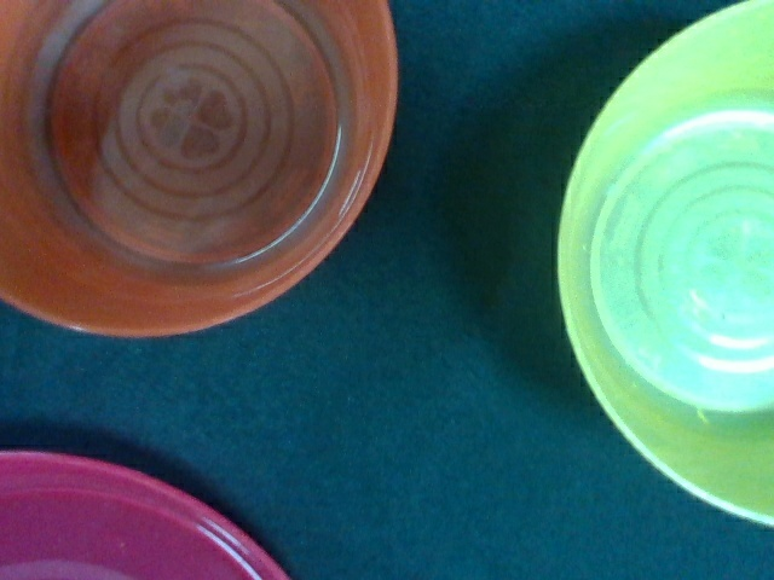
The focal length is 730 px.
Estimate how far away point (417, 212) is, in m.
0.214
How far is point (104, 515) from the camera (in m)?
0.212
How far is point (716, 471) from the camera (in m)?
0.187
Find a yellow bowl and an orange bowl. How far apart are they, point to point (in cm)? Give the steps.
Yellow bowl: at (677, 265), depth ≈ 21.2 cm
Orange bowl: at (192, 144), depth ≈ 21.4 cm
Offset across the image ≈ 14.4 cm
Depth offset = 21.4 - 21.2 = 0.2 cm
Straight-line distance = √(offset across the image² + depth offset²) = √(14.4² + 0.2²) = 14.4 cm
